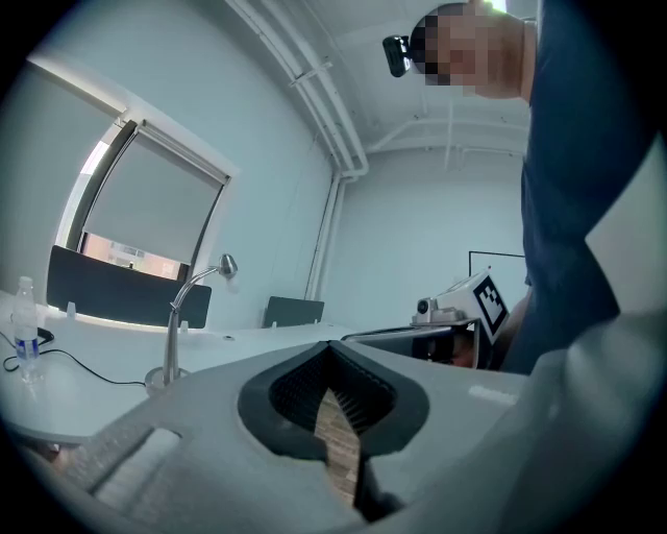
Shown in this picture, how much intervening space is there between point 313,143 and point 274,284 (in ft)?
5.290

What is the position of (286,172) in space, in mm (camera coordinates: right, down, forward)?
(-419, -828, 1256)

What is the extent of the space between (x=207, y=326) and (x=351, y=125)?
7.079 feet

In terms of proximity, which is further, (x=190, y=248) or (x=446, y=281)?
(x=446, y=281)

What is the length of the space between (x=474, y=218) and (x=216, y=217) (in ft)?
8.128

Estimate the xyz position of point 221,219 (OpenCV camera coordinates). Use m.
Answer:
(-0.683, -0.280, 0.826)

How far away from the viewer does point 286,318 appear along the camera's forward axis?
4.110 ft

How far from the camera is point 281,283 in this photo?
1354 mm

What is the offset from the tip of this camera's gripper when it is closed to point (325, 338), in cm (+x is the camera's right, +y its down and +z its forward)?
(-6.8, 53.5, 108.4)

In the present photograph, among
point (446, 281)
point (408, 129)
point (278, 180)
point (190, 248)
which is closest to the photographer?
point (190, 248)

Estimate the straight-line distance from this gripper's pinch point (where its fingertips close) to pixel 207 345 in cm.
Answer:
81.3

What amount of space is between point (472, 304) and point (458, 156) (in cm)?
277.1

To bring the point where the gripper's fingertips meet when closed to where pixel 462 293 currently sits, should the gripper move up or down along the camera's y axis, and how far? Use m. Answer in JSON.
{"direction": "up", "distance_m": 0.023}

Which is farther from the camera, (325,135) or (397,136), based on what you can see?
(397,136)

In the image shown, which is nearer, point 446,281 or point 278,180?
point 278,180

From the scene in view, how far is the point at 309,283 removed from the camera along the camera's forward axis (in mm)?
1698

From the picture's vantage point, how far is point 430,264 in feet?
4.979

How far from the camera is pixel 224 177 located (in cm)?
92.5

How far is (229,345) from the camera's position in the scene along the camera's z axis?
25.75 inches

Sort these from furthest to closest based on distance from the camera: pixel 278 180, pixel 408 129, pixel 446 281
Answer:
1. pixel 408 129
2. pixel 446 281
3. pixel 278 180

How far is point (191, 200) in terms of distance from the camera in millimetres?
775

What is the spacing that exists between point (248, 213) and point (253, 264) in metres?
0.366

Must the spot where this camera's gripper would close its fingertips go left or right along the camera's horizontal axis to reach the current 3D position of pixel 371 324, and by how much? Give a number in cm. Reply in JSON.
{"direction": "right", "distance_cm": 40.1}

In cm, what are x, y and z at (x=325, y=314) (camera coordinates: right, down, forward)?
(-8.8, 58.2, 180.8)

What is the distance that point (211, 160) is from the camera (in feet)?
2.539

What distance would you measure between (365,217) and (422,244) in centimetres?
77.5

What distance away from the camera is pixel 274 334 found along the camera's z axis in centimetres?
102.1
